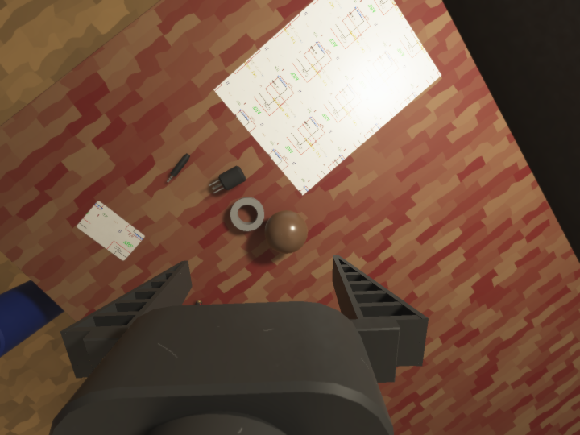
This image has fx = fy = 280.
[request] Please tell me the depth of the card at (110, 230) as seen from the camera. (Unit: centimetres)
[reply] 43.1cm
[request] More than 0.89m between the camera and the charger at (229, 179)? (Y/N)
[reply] N
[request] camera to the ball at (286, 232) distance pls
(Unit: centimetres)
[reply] 39.5cm
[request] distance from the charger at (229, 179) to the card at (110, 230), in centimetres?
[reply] 20.8cm
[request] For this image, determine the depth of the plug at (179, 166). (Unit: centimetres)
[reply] 41.7cm
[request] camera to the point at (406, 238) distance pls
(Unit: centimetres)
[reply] 48.8cm
